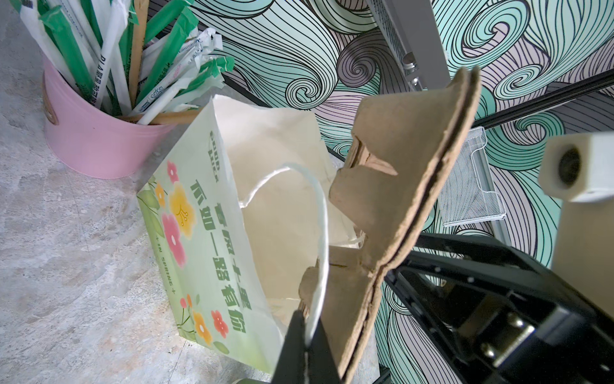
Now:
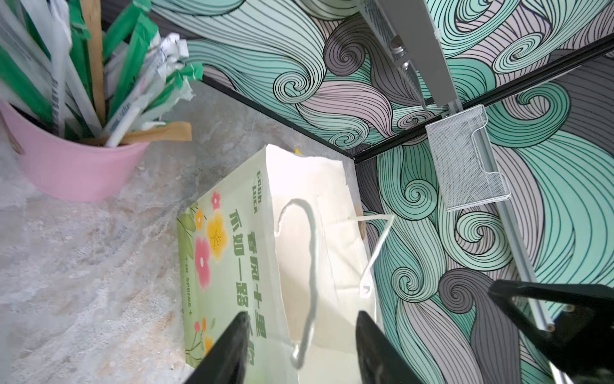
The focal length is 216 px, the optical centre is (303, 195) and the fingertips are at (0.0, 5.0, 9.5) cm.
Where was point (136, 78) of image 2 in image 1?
[171, 64]
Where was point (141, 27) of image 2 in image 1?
[183, 18]
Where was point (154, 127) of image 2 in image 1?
[186, 109]
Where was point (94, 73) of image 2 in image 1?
[133, 56]
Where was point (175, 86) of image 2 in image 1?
[210, 74]
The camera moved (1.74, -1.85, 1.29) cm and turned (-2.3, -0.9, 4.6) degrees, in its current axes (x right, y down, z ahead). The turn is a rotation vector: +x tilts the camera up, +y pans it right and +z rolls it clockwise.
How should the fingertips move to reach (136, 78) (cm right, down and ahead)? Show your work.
In image 1: (171, 64)
Lens distortion: small
Corrected for the turn = (171, 64) rotated by (2.3, 0.9, -4.6) degrees = (162, 64)
Parallax in x = 162 - 136 = 26 px
Pixels from centre = 162 - 303 = -141 px
Depth = (focal length * move right - pixels from centre * move ahead) / parallax = (216 * 1.74 - (-141) * 1.29) / 26 = (375.84 - (-181.89)) / 26 = 557.73 / 26 = 21.5 cm
Right of the camera: about -16.6 cm
Down from the camera: about -11.1 cm
From the fingertips = (right, down, depth) - fingertips = (-16.6, -11.1, 21.5) - (0.0, 5.0, 9.5) = (-16.6, -16.1, 12.0) cm
If I closed now, would that point be between the fingertips? no
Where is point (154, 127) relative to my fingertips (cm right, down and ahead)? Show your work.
In image 1: (186, 109)
Lens distortion: small
Corrected for the turn = (186, 109) rotated by (2.3, 0.9, -4.6) degrees = (182, 109)
Parallax in x = 182 - 154 = 28 px
Pixels from centre = 182 - 303 = -121 px
Depth = (focal length * move right - pixels from centre * move ahead) / parallax = (216 * 1.74 - (-121) * 1.29) / 28 = (375.84 - (-156.09)) / 28 = 531.93 / 28 = 19.0 cm
Right of the camera: about -13.1 cm
Down from the camera: about -5.7 cm
From the fingertips = (right, down, depth) - fingertips = (-13.1, -5.7, 19.0) - (0.0, 5.0, 9.5) = (-13.1, -10.7, 9.5) cm
If I closed now, would that point be between the fingertips? no
